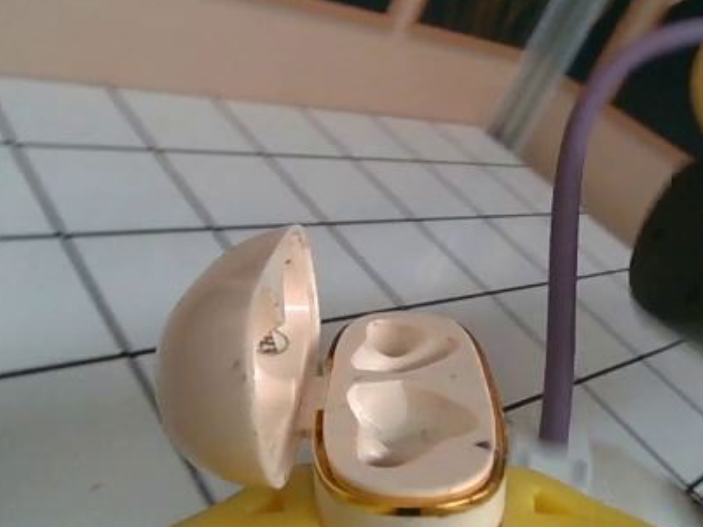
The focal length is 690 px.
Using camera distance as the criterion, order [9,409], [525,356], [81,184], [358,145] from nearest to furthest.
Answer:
[9,409], [81,184], [525,356], [358,145]

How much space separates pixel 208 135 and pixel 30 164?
163mm

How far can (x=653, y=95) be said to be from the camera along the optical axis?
797mm

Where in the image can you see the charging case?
(402, 449)

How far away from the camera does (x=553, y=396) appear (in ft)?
0.55

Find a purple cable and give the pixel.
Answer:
(564, 257)

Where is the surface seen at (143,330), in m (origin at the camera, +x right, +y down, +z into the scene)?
(-0.110, 0.036, 0.372)

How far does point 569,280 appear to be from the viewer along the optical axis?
0.558 ft

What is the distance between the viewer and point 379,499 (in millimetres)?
68

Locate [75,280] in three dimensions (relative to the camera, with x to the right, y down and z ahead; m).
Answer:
(-0.150, 0.009, 0.384)

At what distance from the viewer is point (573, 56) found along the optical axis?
2.841ft

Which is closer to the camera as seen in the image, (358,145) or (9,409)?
(9,409)

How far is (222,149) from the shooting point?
574 millimetres

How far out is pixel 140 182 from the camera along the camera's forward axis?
1.596 feet

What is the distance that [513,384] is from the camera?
0.46 metres

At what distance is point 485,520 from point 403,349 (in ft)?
0.12

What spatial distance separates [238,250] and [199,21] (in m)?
0.56

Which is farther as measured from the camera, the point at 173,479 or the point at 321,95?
the point at 321,95

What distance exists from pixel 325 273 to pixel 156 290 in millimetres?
125
